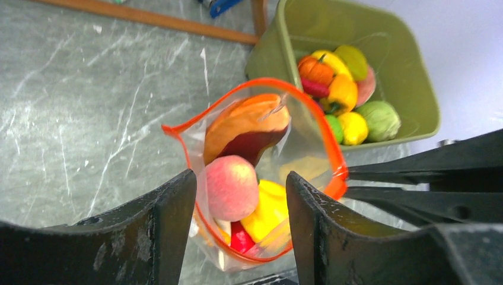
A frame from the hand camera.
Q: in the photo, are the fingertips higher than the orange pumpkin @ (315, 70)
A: no
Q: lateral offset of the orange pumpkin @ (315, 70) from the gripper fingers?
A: 131 mm to the right
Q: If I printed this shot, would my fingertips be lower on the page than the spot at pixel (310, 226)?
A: no
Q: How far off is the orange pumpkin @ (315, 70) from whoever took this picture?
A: roughly 510 mm
